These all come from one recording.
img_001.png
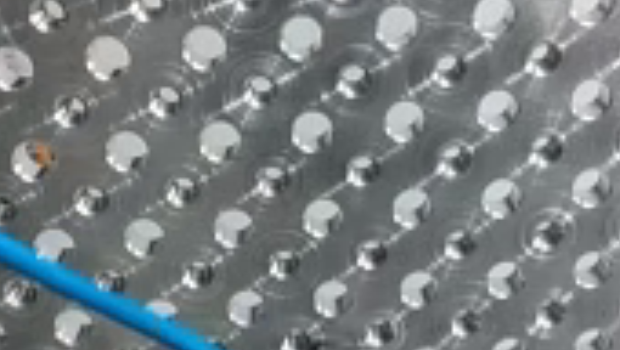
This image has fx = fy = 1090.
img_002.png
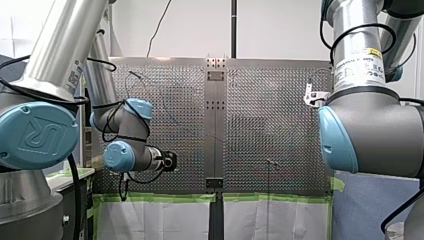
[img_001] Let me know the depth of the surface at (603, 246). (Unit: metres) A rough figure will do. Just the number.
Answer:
0.24
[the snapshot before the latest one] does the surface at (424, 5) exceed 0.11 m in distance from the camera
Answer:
Yep
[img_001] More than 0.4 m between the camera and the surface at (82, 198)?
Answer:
Nope
